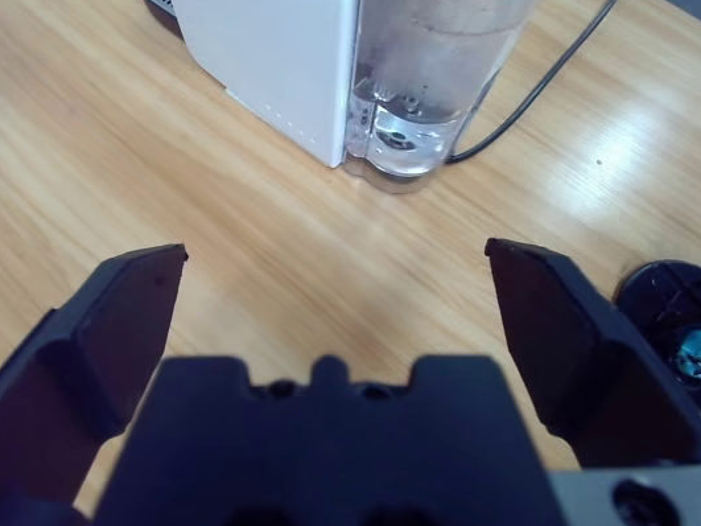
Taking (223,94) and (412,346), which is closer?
(412,346)

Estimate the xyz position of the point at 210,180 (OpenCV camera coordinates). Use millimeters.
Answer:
(-111, -66, 308)

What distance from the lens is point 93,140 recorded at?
1.026 ft

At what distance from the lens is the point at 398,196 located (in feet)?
1.040

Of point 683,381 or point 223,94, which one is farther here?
point 223,94

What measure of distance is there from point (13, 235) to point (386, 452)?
13.56 inches

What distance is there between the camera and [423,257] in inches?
11.76

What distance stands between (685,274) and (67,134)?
19.57 inches

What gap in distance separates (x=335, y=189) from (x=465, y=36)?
0.150m

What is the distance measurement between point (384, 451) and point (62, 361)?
0.060m

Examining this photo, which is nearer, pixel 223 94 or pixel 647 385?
pixel 647 385

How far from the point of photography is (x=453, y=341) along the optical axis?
27.6 cm

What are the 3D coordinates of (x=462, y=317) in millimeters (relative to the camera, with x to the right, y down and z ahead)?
(80, 39, 283)

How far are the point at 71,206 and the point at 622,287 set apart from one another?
420 millimetres

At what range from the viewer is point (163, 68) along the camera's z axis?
0.346m

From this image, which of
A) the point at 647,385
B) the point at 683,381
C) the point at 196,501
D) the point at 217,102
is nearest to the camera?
the point at 196,501

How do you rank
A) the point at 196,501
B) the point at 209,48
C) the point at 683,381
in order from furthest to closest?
the point at 209,48 > the point at 683,381 > the point at 196,501

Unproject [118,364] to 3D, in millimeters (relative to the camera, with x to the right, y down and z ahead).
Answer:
(-49, 21, 80)

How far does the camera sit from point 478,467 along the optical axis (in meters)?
0.046

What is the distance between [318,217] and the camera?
304 millimetres

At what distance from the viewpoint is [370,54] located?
0.718 feet

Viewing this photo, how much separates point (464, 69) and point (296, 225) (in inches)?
6.05

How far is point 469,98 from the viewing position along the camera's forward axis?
23.8 cm
